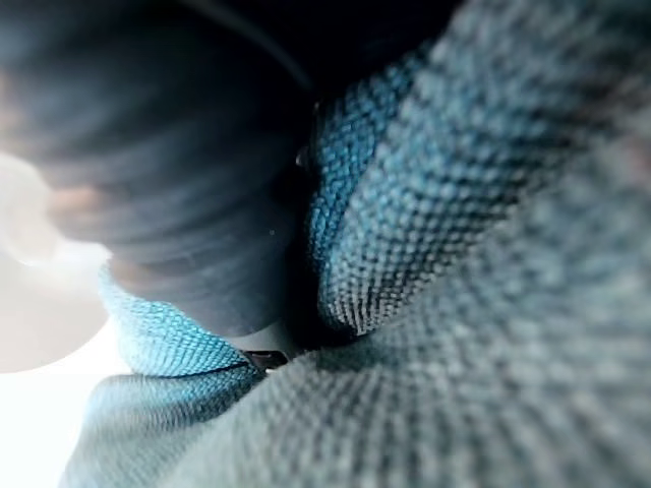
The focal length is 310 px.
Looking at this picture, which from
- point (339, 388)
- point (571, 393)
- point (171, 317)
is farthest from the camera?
point (171, 317)

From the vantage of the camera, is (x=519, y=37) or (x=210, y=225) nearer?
(x=519, y=37)

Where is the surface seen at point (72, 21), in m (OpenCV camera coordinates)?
(-0.029, -0.028, 0.036)

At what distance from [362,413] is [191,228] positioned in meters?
0.047

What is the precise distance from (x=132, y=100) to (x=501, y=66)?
0.168ft

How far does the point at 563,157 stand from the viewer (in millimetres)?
44

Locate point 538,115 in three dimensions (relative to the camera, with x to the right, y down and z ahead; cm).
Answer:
(3.1, -2.0, 4.3)

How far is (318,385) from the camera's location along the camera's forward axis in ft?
0.211

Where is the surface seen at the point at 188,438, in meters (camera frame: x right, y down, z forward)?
(-0.033, 0.047, 0.079)

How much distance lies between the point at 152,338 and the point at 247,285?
0.034 m

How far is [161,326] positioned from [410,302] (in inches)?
2.58

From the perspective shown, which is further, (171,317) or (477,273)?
(171,317)

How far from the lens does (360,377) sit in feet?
0.200

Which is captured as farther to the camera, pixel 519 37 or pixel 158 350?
pixel 158 350

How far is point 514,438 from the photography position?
0.039 meters

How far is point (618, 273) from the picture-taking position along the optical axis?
0.036 meters

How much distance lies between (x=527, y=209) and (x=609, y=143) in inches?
0.50

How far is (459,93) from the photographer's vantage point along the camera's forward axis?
0.045 metres

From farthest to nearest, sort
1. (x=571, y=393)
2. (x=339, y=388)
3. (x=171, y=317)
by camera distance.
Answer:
(x=171, y=317), (x=339, y=388), (x=571, y=393)

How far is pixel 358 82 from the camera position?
6.0 cm

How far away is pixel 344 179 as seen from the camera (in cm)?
6.4

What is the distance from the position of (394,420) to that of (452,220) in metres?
0.035

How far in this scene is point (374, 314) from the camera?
0.073m
